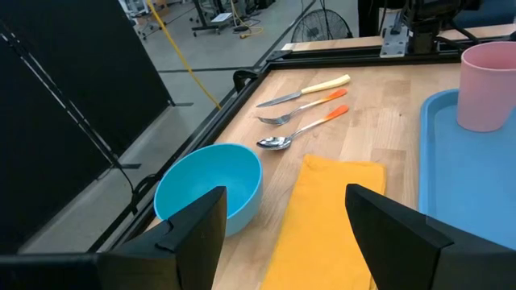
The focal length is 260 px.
TCP line-up move for the pink cup located at (488, 87) ... Right by 0.285 metres, then up by 0.015 metres
